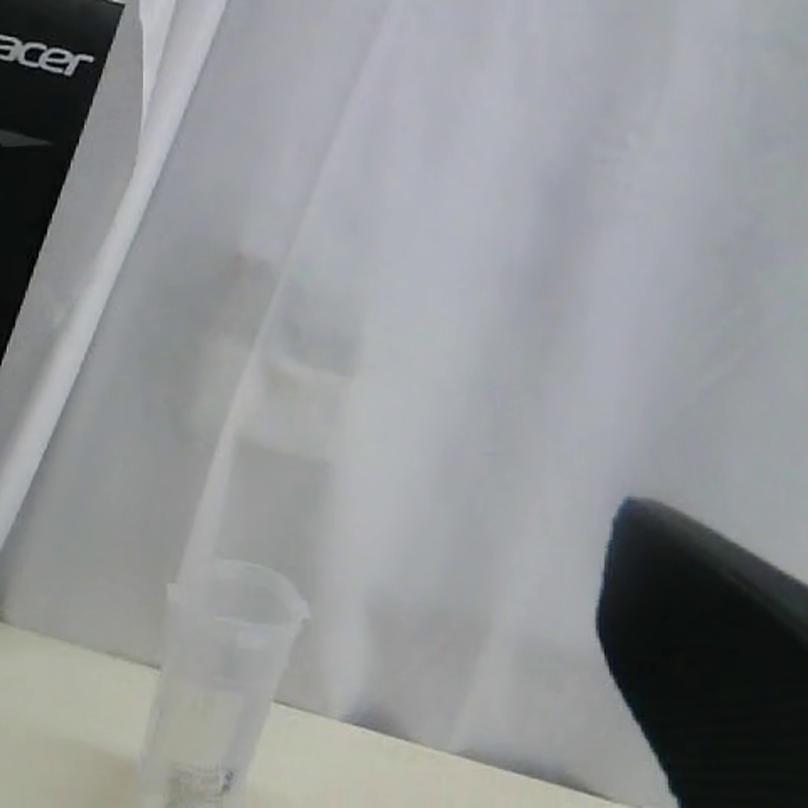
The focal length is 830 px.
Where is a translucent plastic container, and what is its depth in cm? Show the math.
Position in the image: (223, 691)
Edges: (160, 678), (273, 697)
Apparent size = sqrt((273 - 160)^2 + (697 - 678)^2) = 115 px
Physical size ≈ 6.9 cm
Depth = focal length * physical size / apparent size = 830 * 6.9 / 115 = 49.8 cm
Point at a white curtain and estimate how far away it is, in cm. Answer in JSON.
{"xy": [482, 337], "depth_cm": 63.1}
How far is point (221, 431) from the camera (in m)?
0.639
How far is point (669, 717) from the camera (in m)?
0.096
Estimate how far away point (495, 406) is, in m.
0.642
